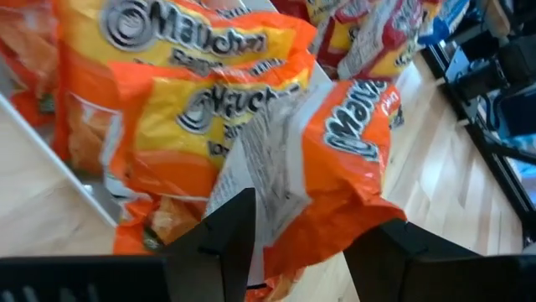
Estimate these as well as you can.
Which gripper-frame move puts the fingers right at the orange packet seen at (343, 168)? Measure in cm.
1.1 cm right, 2.5 cm up and 2.5 cm back.
